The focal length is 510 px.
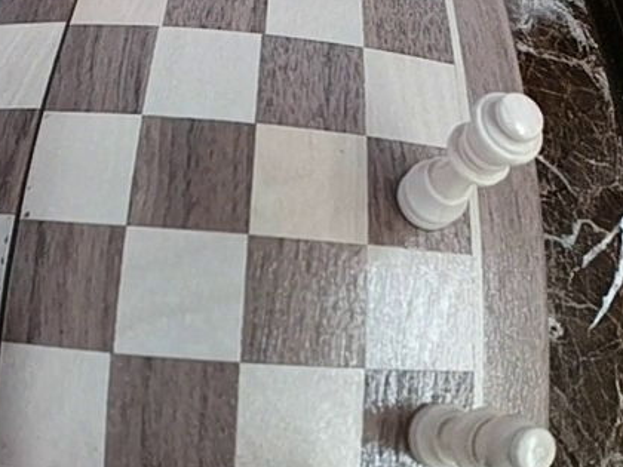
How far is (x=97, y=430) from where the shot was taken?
0.102m

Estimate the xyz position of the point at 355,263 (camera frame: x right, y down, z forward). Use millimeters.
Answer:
(11, 7, 125)

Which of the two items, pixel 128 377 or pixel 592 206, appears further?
pixel 592 206

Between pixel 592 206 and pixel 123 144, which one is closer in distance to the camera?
pixel 123 144

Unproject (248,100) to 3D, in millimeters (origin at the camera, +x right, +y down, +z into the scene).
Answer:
(-16, -36, 132)

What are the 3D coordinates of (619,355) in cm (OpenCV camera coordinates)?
(11.4, 4.2, 16.1)

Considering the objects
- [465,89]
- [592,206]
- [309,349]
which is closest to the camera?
[309,349]

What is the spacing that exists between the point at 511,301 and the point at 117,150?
111 mm

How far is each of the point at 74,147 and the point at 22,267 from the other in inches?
1.32

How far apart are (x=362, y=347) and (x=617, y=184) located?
138 millimetres

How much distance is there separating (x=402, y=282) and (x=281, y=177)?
4.0 cm

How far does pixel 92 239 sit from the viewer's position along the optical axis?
0.114 meters

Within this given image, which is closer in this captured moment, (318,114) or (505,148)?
(505,148)

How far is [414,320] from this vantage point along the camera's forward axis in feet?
0.406

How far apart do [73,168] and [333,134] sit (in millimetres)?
68

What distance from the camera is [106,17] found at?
0.436 feet

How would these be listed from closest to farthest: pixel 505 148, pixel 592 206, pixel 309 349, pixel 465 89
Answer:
pixel 505 148
pixel 309 349
pixel 465 89
pixel 592 206

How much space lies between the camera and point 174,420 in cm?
10.6

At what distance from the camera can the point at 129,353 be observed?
108 mm

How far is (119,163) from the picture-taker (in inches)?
4.76

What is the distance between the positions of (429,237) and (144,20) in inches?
3.98

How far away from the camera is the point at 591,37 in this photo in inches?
8.11

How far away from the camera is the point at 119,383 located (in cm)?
10.6
